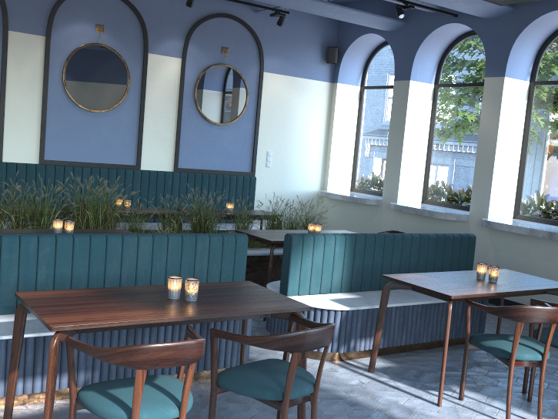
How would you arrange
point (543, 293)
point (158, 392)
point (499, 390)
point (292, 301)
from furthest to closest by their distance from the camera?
point (543, 293) → point (499, 390) → point (292, 301) → point (158, 392)

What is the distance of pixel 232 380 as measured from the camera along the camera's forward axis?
342cm

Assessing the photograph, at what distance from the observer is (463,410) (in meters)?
4.53

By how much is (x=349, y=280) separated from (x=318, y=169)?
5.13m

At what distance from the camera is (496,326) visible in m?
6.95

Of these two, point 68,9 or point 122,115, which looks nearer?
point 68,9

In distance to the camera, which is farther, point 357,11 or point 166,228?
point 357,11

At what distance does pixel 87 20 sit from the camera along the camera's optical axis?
8539 millimetres

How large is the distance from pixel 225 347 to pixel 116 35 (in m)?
5.39

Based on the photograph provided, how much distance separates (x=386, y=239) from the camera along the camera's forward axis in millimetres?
5974

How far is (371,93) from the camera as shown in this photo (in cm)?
1069

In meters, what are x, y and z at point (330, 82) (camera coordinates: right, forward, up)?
(0.81, 10.69, 1.98)

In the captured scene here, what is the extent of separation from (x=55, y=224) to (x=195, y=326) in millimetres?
1795

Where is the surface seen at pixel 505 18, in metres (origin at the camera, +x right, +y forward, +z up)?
(2.67, 7.98, 2.26)

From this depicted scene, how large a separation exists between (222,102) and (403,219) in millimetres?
3022

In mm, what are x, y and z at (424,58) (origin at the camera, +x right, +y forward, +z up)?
(1997, 9317, 2065)

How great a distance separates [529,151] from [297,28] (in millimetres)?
3958

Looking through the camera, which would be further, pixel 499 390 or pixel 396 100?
pixel 396 100

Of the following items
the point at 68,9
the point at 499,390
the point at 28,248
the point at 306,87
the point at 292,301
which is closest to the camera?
the point at 292,301

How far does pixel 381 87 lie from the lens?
1047 centimetres

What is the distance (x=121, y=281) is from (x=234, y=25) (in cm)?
586

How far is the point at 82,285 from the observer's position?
14.9 ft

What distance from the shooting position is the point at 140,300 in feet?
12.1
